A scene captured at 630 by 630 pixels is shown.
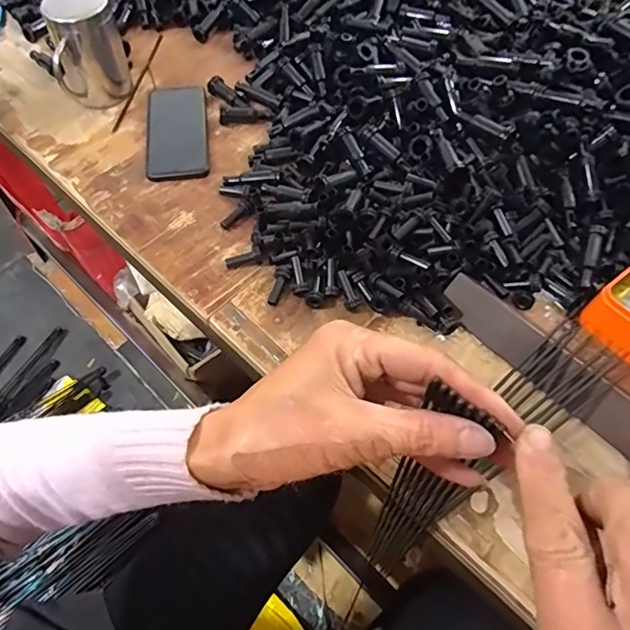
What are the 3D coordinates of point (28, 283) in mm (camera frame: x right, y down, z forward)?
(-810, -90, 1320)

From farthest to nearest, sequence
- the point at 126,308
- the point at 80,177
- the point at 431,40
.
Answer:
the point at 126,308 > the point at 431,40 > the point at 80,177

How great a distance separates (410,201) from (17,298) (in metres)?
1.219

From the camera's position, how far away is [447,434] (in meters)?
0.228

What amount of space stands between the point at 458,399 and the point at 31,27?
793 millimetres

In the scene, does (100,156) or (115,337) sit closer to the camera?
(100,156)

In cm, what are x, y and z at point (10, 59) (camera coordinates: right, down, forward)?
(-43.8, -36.7, 65.8)

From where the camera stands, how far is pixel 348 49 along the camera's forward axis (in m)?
0.617

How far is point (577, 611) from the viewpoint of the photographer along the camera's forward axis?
0.567 feet

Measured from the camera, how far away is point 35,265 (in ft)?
4.369

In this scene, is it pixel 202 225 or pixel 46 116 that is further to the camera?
pixel 46 116

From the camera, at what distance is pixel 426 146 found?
52.3cm

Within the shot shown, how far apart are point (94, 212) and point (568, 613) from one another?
53.6 cm

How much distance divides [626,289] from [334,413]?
1.368ft

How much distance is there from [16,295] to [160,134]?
3.172ft

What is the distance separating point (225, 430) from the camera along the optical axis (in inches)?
9.52

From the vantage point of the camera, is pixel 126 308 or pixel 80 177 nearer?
pixel 80 177

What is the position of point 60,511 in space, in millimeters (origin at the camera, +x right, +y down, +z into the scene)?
(-164, 126, 308)

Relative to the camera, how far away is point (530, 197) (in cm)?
51.3

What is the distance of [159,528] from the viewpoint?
485mm

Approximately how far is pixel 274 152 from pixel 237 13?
0.277m

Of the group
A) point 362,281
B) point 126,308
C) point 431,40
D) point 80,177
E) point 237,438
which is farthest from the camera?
point 126,308

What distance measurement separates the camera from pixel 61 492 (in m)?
0.292
